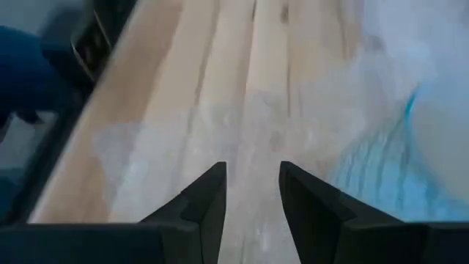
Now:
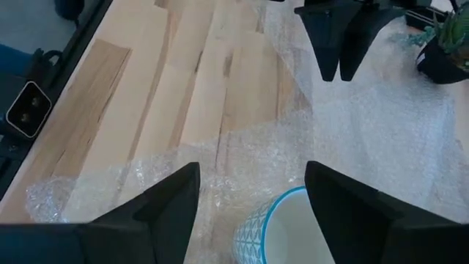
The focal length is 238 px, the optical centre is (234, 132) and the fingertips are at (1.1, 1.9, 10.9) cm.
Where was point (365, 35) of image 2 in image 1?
out of view
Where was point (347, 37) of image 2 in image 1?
out of view
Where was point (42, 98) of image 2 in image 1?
[102, 39]
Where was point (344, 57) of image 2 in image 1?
out of view
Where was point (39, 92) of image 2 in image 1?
[101, 30]
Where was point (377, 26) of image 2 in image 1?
out of view
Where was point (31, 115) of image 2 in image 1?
[93, 55]
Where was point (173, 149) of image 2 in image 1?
[240, 94]
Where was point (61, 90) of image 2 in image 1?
[117, 36]
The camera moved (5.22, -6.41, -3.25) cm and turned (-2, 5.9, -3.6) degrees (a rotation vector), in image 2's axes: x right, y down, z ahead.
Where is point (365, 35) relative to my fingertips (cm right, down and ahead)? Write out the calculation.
Same point in image 1: out of view, so can't triangulate
Estimated depth ≈ 22.6 cm
Right of the camera ≈ 12.6 cm
Down from the camera ≈ -9.3 cm
Offset = (right, down, depth) - fingertips = (12.6, -9.3, 22.6) - (1.1, 1.9, 10.9) = (11.5, -11.2, 11.7) cm
Would closing now pinch that exact spot? no
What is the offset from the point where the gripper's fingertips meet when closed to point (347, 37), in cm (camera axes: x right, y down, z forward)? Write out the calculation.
Same point in image 1: out of view, so can't triangulate
Estimated depth ≈ 22.8 cm
Right of the camera = (x - centre x) * depth / focal length = (347 - 234) * 22.8 / 238 = 10.8 cm
Down from the camera = (y - centre y) * depth / focal length = (37 - 132) * 22.8 / 238 = -9.1 cm
Offset = (right, down, depth) - fingertips = (10.8, -9.1, 22.8) - (1.1, 1.9, 10.9) = (9.7, -11.0, 11.9) cm
Would closing now pinch that exact spot? no
